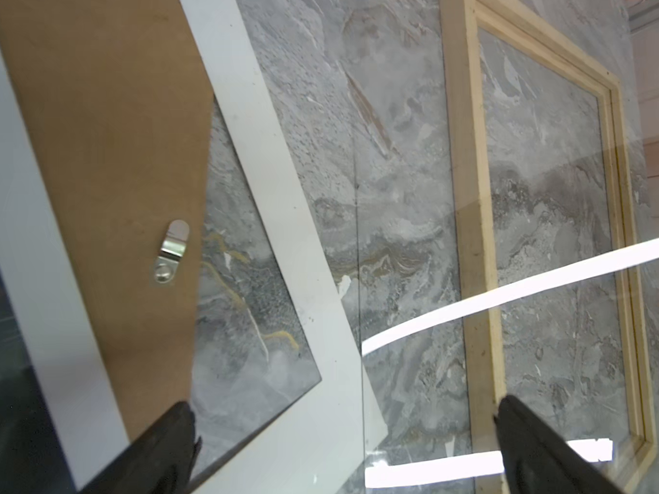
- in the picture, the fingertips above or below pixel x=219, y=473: above
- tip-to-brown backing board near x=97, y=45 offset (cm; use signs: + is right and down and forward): (-8.8, -9.1, 7.4)
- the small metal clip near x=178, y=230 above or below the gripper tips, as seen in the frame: above
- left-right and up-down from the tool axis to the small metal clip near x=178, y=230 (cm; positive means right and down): (-6.4, -3.0)
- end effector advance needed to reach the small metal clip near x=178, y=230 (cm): 5.4
